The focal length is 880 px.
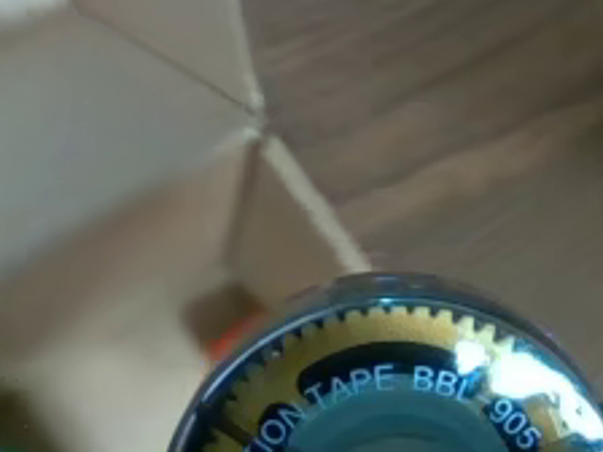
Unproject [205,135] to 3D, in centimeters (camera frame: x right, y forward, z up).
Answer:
(-2.2, 20.7, 2.1)

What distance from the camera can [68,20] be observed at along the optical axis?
29.2 cm

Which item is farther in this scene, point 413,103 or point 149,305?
point 413,103

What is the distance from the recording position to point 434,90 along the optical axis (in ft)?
1.094

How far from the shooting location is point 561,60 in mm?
348

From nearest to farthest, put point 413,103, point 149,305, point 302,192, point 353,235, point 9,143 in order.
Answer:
1. point 302,192
2. point 9,143
3. point 149,305
4. point 353,235
5. point 413,103

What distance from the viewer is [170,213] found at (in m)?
0.220

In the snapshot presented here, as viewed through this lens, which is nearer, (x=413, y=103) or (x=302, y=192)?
(x=302, y=192)

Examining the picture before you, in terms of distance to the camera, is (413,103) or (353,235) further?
(413,103)

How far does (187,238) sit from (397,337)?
16.6 cm

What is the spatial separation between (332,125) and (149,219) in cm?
12.3

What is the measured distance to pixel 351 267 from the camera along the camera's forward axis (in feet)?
0.654

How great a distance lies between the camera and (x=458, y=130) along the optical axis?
329 mm

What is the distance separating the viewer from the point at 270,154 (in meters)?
0.203

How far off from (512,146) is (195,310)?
0.136m

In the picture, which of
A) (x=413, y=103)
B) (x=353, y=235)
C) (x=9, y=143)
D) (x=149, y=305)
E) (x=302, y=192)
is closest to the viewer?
(x=302, y=192)

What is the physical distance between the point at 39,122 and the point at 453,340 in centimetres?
17.7

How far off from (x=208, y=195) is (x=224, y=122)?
23 mm

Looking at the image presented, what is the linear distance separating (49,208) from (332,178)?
5.31 inches

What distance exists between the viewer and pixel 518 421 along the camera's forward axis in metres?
0.080

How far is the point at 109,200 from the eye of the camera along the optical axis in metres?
0.197

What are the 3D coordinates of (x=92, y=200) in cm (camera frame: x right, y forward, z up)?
(-4.5, 19.7, 0.6)

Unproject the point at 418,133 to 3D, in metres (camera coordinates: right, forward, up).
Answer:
(0.044, 0.326, 0.035)
